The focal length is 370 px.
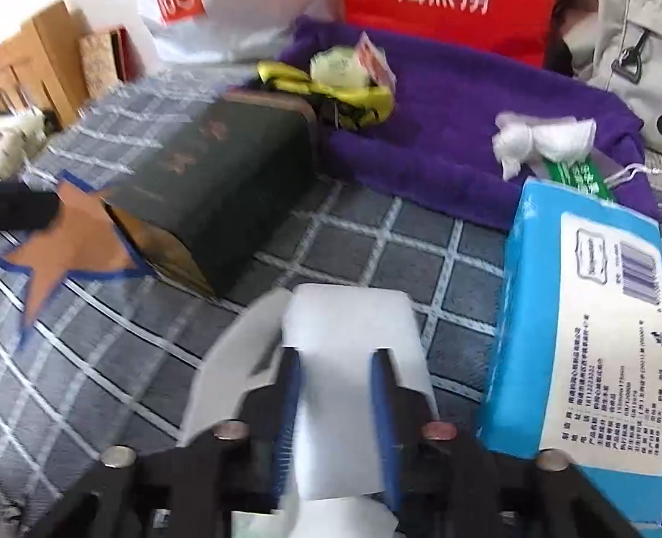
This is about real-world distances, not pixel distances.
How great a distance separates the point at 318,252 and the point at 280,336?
2.39 inches

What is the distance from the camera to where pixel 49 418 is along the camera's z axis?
0.17 m

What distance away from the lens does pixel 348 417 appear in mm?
116

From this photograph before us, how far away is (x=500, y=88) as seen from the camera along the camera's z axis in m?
0.31

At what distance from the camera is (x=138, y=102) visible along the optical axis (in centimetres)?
36.4

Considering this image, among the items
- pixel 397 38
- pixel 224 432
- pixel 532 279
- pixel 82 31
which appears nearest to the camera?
pixel 224 432

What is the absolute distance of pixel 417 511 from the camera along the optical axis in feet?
0.21

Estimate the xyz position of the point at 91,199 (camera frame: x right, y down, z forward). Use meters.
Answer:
(-0.209, -0.060, 0.274)

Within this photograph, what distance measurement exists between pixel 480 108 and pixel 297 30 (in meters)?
0.20

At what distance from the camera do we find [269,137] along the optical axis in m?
0.20

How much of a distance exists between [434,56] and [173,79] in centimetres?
30.4

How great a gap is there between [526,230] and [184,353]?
18.4cm

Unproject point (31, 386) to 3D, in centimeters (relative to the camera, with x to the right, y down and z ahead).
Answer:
(-19.7, 7.8, 17.9)

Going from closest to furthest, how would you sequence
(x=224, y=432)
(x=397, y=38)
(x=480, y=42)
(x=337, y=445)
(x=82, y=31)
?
1. (x=224, y=432)
2. (x=337, y=445)
3. (x=480, y=42)
4. (x=397, y=38)
5. (x=82, y=31)

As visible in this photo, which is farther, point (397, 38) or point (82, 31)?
point (82, 31)

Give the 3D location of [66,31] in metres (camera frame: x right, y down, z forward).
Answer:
(-0.617, -0.548, 0.571)

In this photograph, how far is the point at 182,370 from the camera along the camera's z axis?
18.5 centimetres

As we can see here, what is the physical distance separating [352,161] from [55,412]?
247mm

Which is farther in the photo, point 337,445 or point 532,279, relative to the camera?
point 532,279

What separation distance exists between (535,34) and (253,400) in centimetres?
38.8

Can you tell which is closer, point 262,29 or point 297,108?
point 297,108

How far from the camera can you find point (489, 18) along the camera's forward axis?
282 millimetres

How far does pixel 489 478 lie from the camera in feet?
0.20
